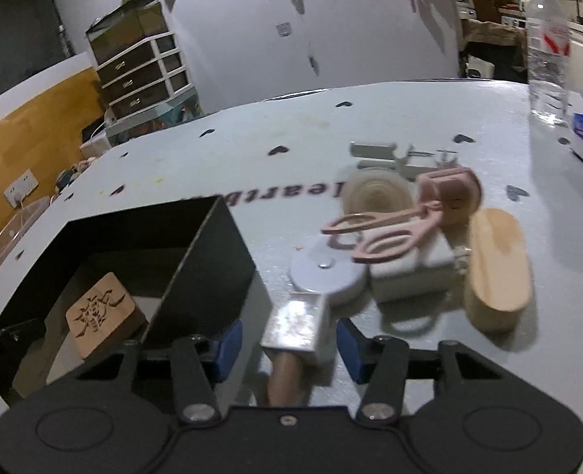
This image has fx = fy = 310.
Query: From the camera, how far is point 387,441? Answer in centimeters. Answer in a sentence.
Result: Measured from the camera, point 387,441 is 4.5 centimeters away.
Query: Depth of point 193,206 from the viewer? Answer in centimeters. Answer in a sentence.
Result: Seen from the camera, point 193,206 lies at a depth of 19.9 centimeters.
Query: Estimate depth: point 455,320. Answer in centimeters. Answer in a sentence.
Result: Point 455,320 lies at roughly 15.7 centimeters from the camera.
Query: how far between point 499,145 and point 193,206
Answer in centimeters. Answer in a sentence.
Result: A string stretched from point 499,145 to point 193,206 would measure 32.8 centimeters.
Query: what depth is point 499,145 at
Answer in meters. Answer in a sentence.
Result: In this image, the depth of point 499,145 is roughly 0.282 meters.
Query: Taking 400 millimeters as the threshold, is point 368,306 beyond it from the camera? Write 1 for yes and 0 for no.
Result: 0
